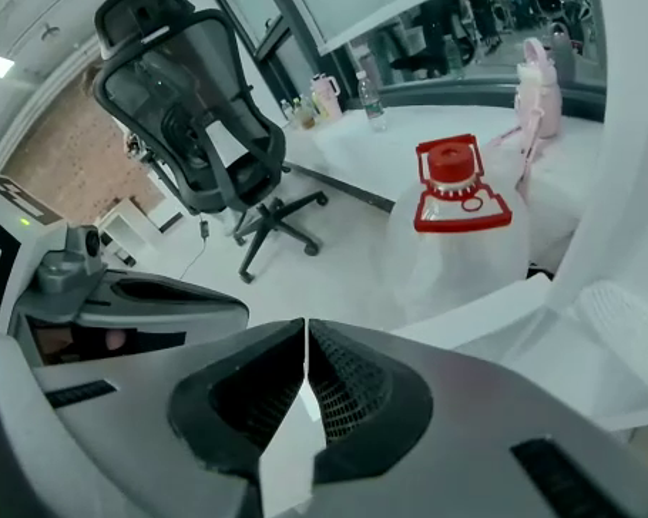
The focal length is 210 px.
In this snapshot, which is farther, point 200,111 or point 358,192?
point 358,192

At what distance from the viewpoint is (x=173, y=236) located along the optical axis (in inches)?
89.88

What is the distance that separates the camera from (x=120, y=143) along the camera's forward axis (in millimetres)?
1833

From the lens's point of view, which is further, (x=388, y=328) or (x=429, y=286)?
(x=388, y=328)

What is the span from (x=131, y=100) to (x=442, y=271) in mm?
926

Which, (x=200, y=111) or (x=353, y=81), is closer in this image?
(x=200, y=111)

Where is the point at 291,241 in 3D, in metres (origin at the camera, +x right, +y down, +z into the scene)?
(-0.180, -0.096, 1.172)

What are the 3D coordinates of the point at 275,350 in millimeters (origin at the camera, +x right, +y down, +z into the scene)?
(-19, 37, 83)

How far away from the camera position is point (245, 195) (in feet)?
2.558

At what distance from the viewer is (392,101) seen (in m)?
0.812

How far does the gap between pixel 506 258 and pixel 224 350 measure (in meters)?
0.341

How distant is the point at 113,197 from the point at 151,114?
112.07 inches

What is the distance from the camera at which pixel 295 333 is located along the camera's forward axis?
0.097 meters

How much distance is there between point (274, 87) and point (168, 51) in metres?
1.502

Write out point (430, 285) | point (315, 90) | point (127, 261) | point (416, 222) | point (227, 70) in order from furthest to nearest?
point (127, 261), point (315, 90), point (227, 70), point (430, 285), point (416, 222)

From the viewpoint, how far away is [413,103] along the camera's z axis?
0.719 meters

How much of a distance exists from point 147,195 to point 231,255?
7.360 ft

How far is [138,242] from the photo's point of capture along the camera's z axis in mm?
2224

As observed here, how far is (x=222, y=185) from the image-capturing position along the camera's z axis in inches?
27.54

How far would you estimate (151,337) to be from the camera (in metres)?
0.091

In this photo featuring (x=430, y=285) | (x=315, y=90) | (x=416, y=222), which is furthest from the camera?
(x=315, y=90)

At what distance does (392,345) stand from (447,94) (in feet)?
2.896

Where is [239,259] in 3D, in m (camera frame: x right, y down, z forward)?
(-0.520, 0.014, 1.287)
